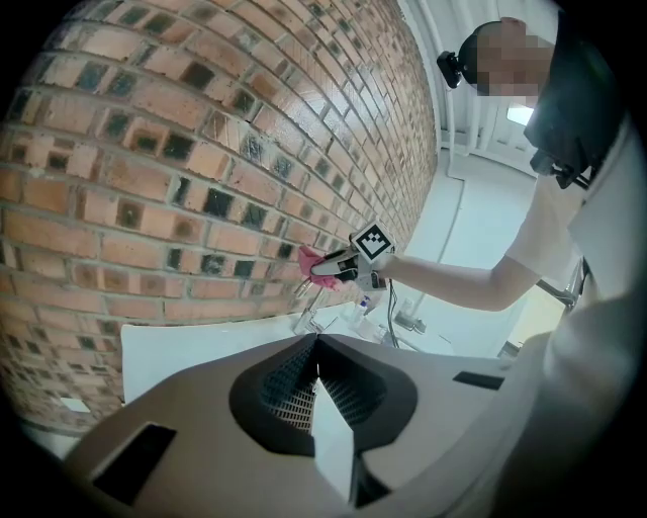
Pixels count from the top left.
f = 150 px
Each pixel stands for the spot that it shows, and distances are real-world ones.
| distance the spot at x=237, y=311 to the spot at x=252, y=165 | 35.2 cm |
| true distance the spot at x=404, y=174 to the spot at x=422, y=346 | 116.9 cm |
| distance the spot at x=307, y=229 to the spot at x=215, y=279 | 26.5 cm |
| distance camera to the spot at x=215, y=279 | 29.2 cm |
| the spot at x=334, y=337 camera range | 9.7 cm |
| the spot at x=422, y=346-the spot at x=404, y=174 closer to camera | the spot at x=404, y=174 |
